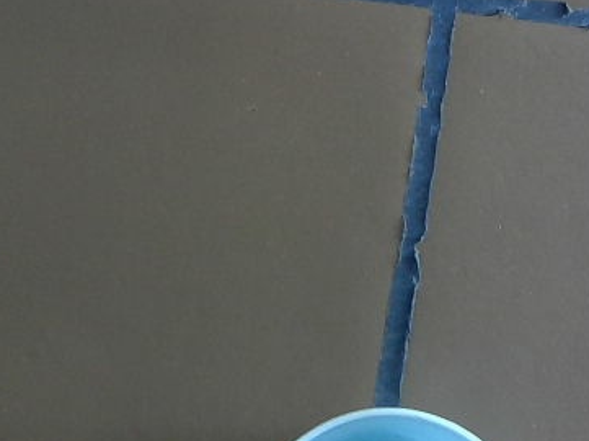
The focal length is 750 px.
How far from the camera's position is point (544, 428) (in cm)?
26.6

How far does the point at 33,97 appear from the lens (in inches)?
12.27

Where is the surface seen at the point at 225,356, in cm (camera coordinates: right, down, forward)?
(-2.5, 5.0, 28.3)

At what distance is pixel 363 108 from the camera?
0.970 feet

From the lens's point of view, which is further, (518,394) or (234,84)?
(234,84)

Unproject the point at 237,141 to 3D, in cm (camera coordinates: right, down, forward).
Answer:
(-2.2, -3.1, 29.9)

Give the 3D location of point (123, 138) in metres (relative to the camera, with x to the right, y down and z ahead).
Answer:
(-0.068, -0.033, 0.304)

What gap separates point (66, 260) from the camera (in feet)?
0.975

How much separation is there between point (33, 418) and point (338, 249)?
0.128 meters

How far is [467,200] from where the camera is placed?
0.284 metres

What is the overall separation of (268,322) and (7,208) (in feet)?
0.369

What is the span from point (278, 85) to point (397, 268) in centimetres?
8.7

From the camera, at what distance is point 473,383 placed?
0.891 feet

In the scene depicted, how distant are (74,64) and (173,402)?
141 mm

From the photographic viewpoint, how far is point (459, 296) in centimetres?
27.8

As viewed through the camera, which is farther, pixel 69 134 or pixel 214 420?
pixel 69 134

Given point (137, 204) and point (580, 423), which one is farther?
point (137, 204)

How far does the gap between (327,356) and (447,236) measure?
2.52 inches

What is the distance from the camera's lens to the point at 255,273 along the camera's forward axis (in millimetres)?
288

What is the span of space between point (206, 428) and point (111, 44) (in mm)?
157

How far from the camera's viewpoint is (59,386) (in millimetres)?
288
